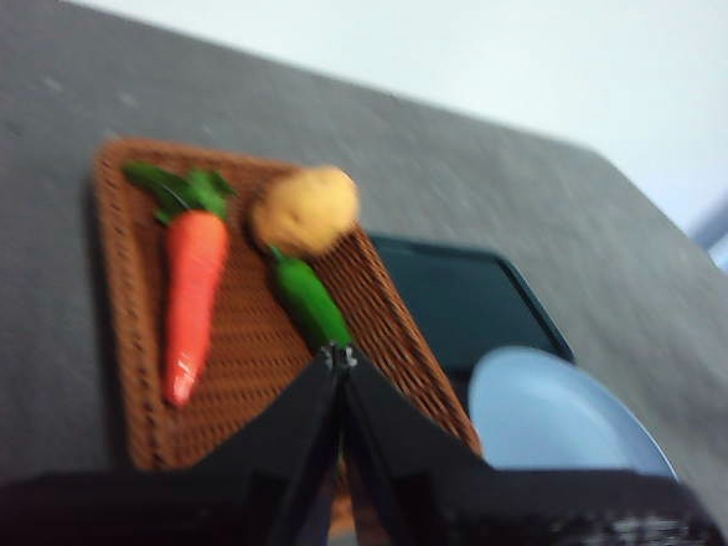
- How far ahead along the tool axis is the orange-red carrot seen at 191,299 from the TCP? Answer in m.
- Approx. 0.194 m
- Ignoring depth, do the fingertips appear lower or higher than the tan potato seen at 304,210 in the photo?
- Lower
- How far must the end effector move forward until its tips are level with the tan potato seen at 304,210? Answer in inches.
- Approx. 10.9 in
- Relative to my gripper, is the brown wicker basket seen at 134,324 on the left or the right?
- Left
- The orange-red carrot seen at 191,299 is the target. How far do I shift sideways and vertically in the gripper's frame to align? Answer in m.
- Left 0.090 m, down 0.077 m
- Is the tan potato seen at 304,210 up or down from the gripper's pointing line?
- Down
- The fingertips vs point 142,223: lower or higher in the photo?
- Lower
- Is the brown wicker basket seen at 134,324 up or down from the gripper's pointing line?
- Down
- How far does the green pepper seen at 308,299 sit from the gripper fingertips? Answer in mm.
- Approx. 260 mm
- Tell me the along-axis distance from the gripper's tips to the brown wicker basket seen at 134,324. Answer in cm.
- Approx. 14.0 cm
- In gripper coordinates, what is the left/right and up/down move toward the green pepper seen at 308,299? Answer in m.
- Left 0.023 m, down 0.099 m
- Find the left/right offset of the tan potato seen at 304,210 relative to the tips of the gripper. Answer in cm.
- Left 2.6 cm
